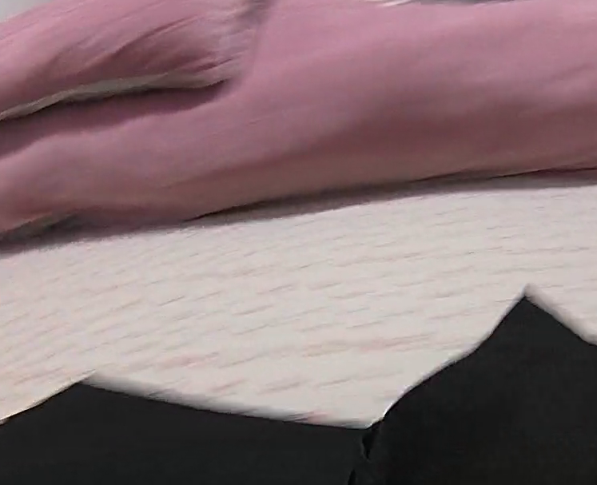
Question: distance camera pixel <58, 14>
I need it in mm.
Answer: Its depth is about 761 millimeters.

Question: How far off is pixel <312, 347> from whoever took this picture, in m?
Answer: Around 0.408 meters.

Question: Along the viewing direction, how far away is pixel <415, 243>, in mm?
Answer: About 535 millimeters from the camera.

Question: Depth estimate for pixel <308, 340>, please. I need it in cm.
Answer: The depth is 41.8 centimeters.

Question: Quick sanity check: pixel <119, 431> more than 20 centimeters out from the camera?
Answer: Yes

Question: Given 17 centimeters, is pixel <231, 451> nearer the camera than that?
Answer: No

